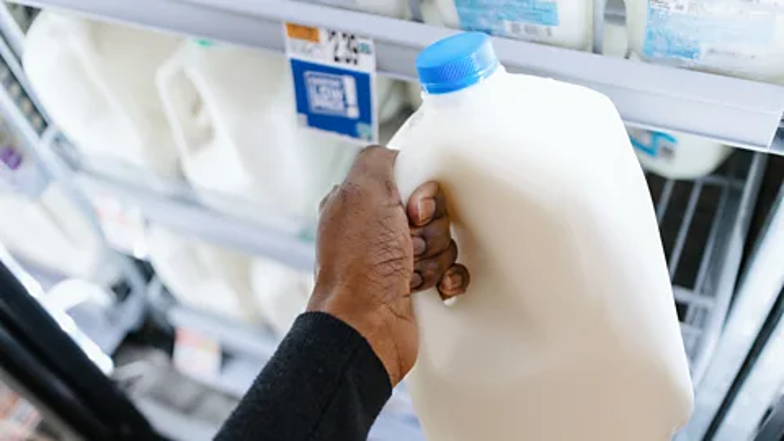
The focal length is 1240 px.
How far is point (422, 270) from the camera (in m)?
0.661
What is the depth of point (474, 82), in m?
0.621
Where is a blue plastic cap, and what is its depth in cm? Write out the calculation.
Location: (456, 62)
Edges: (420, 75), (492, 49)
Size in the image = sqrt((492 - 420)^2 + (75 - 49)^2) = 77 px
Real size: about 3.8 cm
Distance from the camera = focal length * real size / size in the image = 1240 * 3.8 / 77 = 61.2 cm
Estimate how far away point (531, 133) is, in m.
0.623
